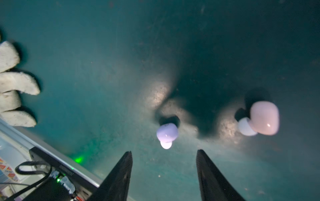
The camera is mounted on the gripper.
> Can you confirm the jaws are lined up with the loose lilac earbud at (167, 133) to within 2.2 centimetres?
Yes
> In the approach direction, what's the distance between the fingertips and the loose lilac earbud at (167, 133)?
1.5 centimetres more.
